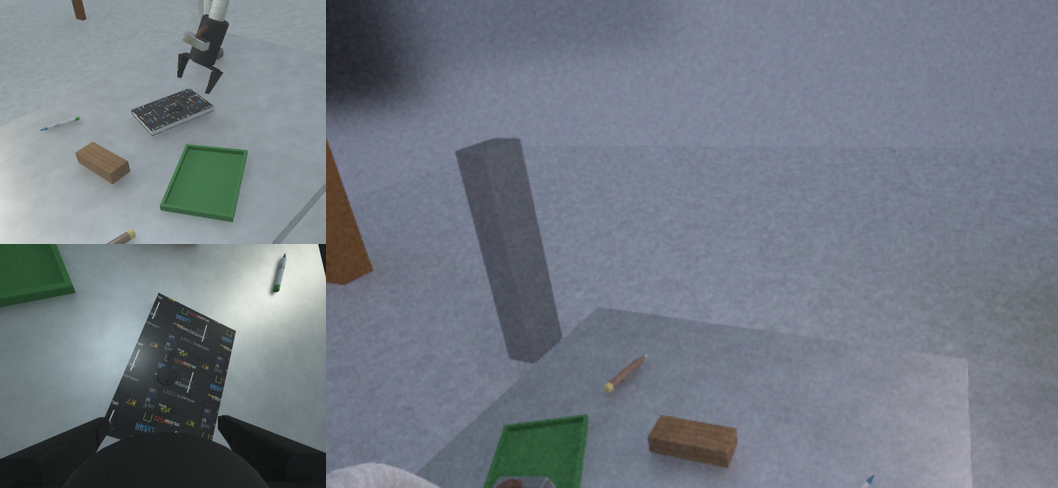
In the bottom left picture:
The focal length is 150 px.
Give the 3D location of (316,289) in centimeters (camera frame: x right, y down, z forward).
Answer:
(35.8, -17.7, 35.2)

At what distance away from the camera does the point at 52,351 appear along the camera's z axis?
18.4cm

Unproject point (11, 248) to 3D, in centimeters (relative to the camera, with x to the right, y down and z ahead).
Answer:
(-19.5, -15.2, 19.5)

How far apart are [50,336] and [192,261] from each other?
260 millimetres

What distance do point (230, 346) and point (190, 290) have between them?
11.7cm

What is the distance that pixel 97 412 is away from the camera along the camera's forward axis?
18.3 centimetres

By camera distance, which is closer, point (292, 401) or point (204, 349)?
point (204, 349)

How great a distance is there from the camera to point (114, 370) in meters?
0.198

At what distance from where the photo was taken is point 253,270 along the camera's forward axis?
1.017ft

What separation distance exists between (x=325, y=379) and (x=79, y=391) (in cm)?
43.4

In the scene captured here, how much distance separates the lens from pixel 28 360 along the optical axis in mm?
176

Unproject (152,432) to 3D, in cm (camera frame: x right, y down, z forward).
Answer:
(-1.2, 7.9, 17.9)

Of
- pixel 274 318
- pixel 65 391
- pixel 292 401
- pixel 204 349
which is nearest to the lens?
pixel 65 391

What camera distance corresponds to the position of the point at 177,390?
198 mm

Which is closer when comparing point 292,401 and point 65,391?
point 65,391

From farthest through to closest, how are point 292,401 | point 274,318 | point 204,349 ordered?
point 274,318
point 292,401
point 204,349

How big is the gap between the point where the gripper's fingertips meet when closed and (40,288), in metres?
0.214

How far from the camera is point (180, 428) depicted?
0.189 m

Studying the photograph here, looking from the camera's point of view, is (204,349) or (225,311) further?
(225,311)

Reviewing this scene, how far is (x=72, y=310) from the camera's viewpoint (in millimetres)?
201

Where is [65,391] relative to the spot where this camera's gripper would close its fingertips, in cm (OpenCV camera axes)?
(-11.5, -1.8, 5.1)

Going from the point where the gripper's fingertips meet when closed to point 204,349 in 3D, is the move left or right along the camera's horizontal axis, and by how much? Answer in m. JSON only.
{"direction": "right", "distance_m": 0.061}

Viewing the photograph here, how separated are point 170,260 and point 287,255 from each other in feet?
0.989

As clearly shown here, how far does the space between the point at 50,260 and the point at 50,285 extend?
49mm

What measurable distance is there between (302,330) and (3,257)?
1.659ft

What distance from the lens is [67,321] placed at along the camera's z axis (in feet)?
0.644
